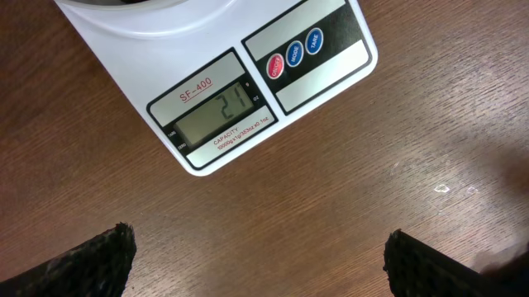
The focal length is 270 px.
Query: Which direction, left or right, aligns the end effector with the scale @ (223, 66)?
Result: The answer is left.
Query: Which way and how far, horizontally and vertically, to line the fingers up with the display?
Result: The move is 2.9 centimeters to the left and 1.6 centimeters up.
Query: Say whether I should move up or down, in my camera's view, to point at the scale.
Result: Camera frame says up.
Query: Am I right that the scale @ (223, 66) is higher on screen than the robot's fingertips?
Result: Yes.
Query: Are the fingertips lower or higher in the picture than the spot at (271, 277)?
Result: In the picture, the fingertips appear higher than the spot at (271, 277).
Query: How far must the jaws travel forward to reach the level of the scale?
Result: Roughly 10.3 centimeters ahead of the tips.
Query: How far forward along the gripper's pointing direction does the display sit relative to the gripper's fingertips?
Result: 9.9 centimeters along the approach axis.
